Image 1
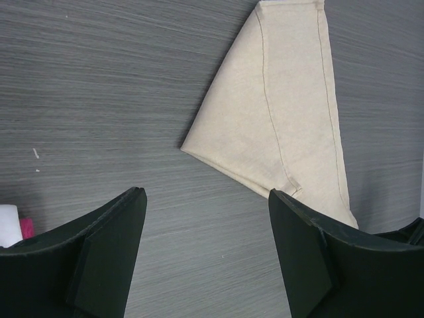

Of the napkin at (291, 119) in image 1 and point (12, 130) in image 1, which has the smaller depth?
point (12, 130) in image 1
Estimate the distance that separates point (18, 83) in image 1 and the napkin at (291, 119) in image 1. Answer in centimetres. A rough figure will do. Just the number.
37
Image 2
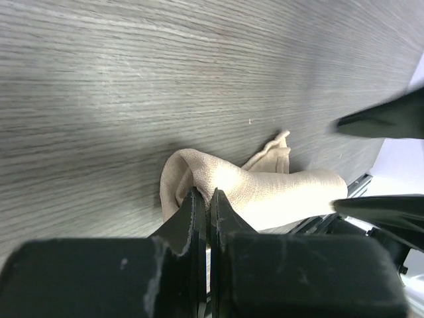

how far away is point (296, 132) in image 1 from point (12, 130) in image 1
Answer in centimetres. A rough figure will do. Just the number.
39
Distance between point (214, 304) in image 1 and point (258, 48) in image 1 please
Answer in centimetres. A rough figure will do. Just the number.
39
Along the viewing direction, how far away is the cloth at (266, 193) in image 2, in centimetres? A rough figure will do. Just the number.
19
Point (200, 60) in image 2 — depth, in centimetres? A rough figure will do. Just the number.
14
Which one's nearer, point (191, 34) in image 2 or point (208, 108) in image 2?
point (191, 34) in image 2
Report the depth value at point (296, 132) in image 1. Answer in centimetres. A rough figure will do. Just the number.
44
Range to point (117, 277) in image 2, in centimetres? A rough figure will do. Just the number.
3
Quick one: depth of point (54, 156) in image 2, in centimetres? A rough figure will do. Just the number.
10
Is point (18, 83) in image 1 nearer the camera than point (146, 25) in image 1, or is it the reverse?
point (18, 83) in image 1
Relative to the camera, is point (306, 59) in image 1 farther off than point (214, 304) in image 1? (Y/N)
Y
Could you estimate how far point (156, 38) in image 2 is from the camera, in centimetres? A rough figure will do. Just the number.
12
